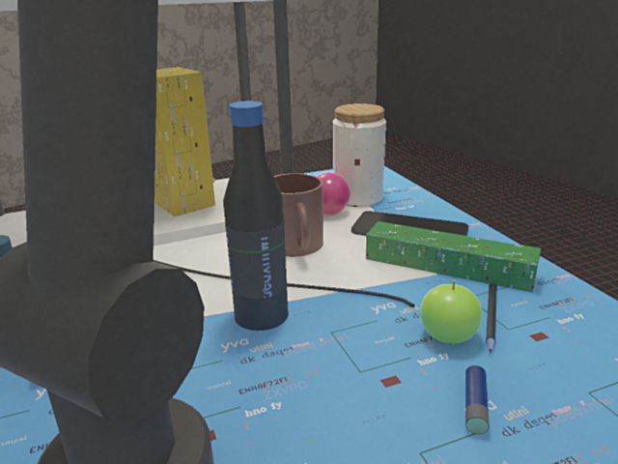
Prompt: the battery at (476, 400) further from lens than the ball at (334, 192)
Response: no

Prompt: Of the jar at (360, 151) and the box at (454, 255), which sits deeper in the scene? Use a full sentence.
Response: Of the jar at (360, 151) and the box at (454, 255), the more distant from the viewpoint is the jar.

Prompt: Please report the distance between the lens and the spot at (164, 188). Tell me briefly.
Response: The spot at (164, 188) sits 80.1 cm from the camera.

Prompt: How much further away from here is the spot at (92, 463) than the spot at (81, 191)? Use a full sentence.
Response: Seen from the camera, the spot at (92, 463) lies further off than the spot at (81, 191) by about 5.8 cm.

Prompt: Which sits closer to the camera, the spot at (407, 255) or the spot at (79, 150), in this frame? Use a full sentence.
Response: Comparing the spot at (407, 255) and the spot at (79, 150), the smaller distance from the camera belongs to the spot at (79, 150).

